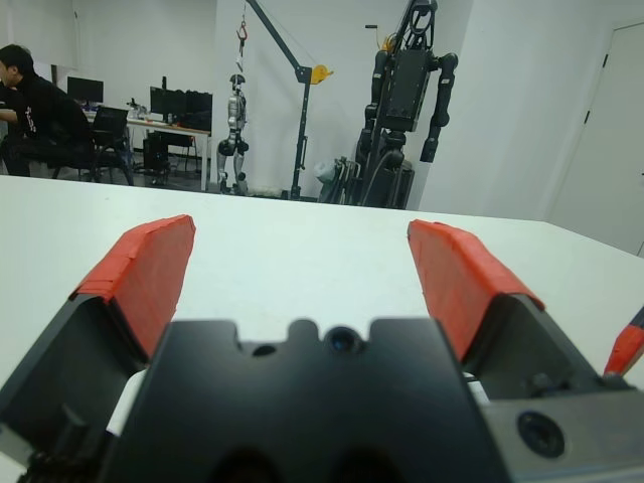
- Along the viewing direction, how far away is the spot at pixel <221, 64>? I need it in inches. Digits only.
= 111.3
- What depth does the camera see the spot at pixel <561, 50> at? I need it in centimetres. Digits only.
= 215.0
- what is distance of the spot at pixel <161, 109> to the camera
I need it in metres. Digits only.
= 3.483
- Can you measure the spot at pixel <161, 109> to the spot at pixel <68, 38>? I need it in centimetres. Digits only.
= 161.8
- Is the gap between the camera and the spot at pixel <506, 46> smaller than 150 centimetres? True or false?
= False
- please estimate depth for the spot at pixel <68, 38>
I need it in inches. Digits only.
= 143.4
